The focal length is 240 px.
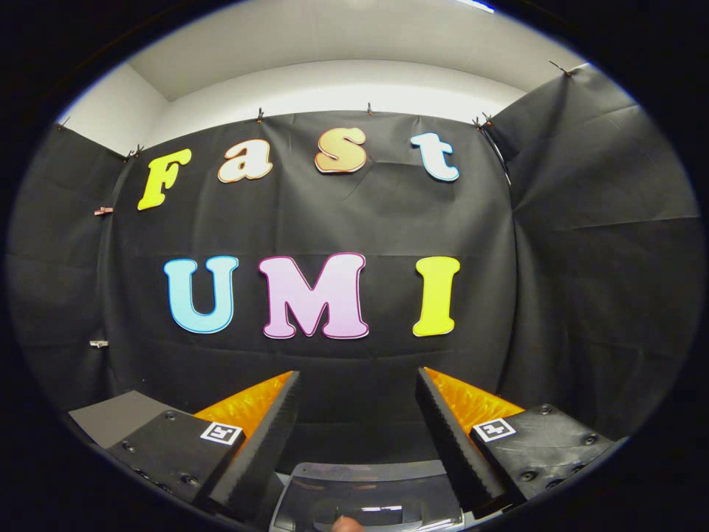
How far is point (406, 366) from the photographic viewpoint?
29.62 inches

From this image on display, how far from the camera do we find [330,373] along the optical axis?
74.7 cm

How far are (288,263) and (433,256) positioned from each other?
1.605 feet

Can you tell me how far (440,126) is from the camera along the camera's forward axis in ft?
2.878

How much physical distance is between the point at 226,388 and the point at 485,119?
1834 mm

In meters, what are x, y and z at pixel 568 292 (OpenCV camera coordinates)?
(0.721, 0.094, 0.575)

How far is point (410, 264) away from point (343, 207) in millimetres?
323

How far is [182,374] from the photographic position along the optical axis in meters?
0.735

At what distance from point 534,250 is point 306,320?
2.936 feet

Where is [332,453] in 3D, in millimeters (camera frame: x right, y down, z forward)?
(-94, 851, 679)

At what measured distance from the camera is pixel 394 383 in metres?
0.744

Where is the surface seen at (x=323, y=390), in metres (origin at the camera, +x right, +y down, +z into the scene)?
(-0.113, 0.496, 0.737)

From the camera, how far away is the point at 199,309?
0.774 m

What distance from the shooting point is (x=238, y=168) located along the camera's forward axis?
2.795ft

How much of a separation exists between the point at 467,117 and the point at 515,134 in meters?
0.334

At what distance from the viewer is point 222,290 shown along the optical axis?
2.560ft

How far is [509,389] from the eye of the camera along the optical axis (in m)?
0.701

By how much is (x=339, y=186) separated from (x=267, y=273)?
1.417 feet
